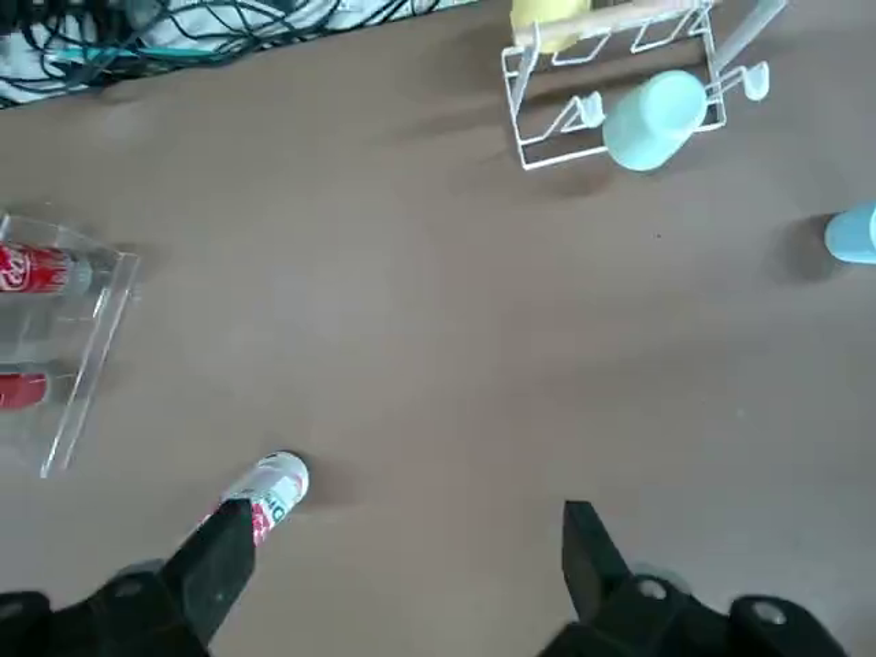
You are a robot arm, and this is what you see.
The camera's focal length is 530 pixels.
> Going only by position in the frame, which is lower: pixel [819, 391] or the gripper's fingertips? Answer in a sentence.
The gripper's fingertips are lower in the frame.
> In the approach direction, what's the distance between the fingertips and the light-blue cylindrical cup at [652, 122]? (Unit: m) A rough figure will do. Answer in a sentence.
To be level with the light-blue cylindrical cup at [652, 122], the gripper must still advance 0.32 meters.
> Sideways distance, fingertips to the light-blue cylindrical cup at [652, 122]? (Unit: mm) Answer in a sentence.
The lateral shift required before the jaws line up with the light-blue cylindrical cup at [652, 122] is 181 millimeters to the right.
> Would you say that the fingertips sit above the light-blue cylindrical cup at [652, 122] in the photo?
No.
